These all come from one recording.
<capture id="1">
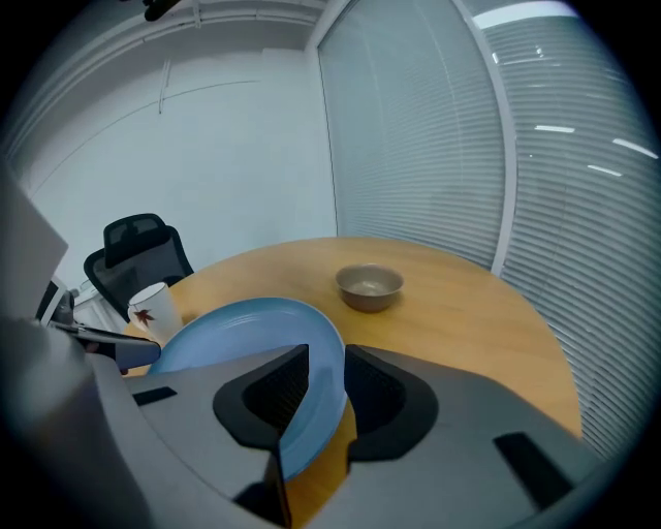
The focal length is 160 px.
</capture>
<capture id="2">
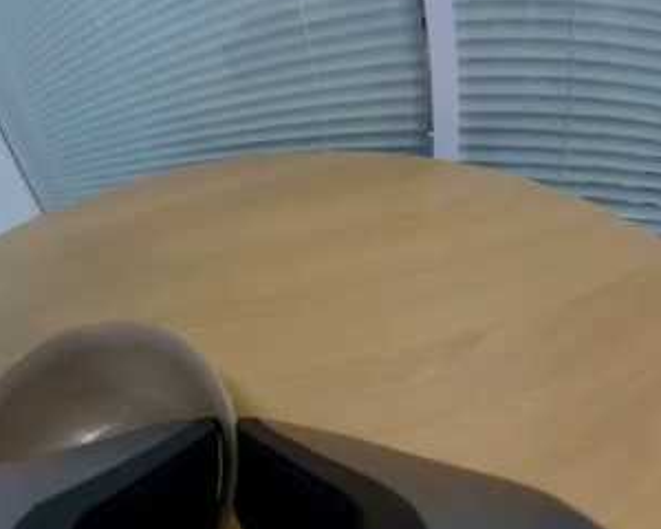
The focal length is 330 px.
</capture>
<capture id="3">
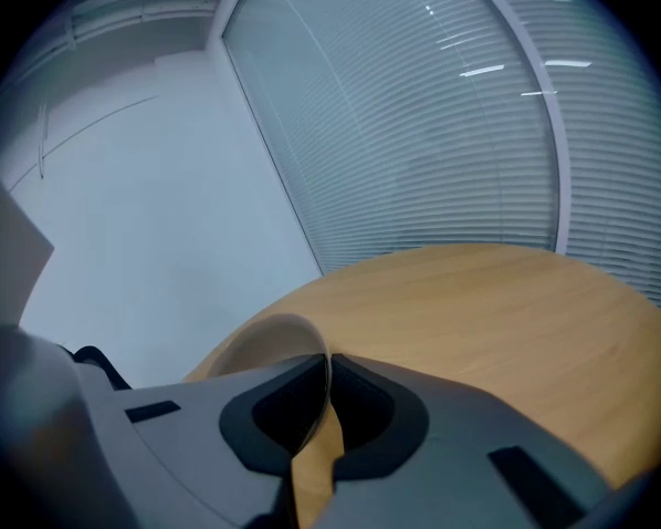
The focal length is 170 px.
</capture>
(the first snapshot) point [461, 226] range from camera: 44 cm
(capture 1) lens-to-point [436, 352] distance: 16 cm
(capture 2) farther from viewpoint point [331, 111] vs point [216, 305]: point [331, 111]
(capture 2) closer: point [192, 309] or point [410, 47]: point [192, 309]
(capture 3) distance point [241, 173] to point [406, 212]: 85 cm
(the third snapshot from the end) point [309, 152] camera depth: 103 cm
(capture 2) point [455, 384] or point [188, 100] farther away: point [188, 100]
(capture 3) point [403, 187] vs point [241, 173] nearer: point [403, 187]
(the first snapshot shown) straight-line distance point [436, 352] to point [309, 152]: 134 cm
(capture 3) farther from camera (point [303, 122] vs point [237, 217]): point [237, 217]
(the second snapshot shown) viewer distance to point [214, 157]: 53 cm
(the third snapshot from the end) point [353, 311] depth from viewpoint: 25 cm
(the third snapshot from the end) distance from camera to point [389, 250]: 47 cm
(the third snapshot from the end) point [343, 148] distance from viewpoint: 89 cm
